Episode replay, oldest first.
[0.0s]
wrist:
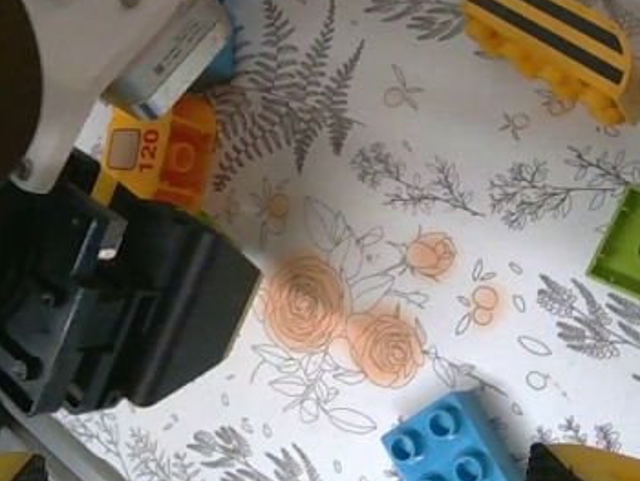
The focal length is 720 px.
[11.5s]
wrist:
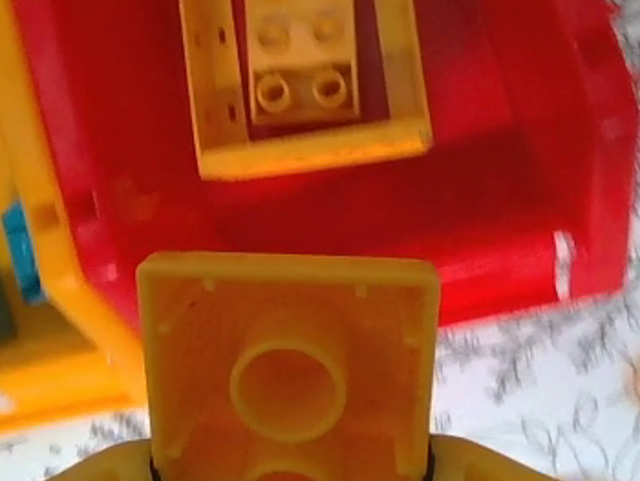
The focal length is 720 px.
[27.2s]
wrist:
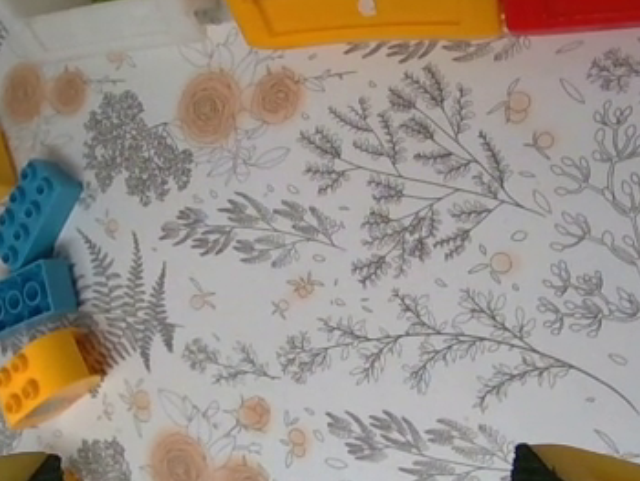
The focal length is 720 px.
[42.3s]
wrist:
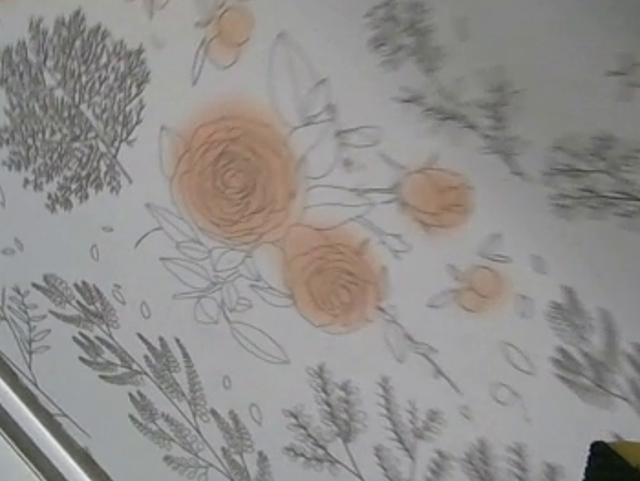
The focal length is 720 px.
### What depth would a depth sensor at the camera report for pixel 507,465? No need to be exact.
~21 cm

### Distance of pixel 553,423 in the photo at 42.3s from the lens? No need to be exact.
~20 cm

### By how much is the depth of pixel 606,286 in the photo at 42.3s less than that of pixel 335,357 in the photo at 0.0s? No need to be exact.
10 cm

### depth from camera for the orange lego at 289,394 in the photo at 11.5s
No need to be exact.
~8 cm

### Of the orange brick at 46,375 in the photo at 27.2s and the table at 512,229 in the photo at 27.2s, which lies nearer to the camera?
the table

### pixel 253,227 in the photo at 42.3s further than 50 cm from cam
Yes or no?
no

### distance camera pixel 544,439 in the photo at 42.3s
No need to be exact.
~20 cm

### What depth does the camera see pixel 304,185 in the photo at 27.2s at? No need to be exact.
~35 cm

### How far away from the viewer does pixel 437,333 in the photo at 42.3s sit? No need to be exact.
~20 cm

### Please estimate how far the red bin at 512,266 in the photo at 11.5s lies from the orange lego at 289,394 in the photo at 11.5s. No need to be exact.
~11 cm

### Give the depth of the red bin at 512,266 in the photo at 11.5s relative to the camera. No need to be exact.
~18 cm

